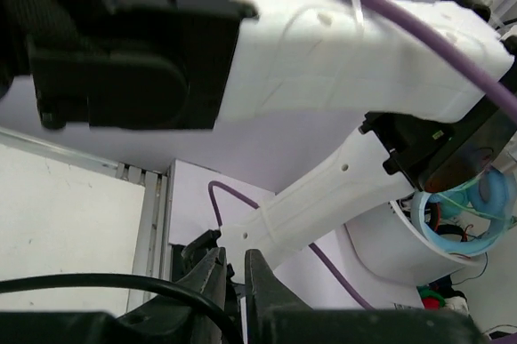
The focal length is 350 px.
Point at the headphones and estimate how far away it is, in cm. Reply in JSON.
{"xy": [492, 195], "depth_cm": 65.7}
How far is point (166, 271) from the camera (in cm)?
51.2
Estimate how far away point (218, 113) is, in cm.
16.7
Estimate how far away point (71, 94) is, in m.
0.123
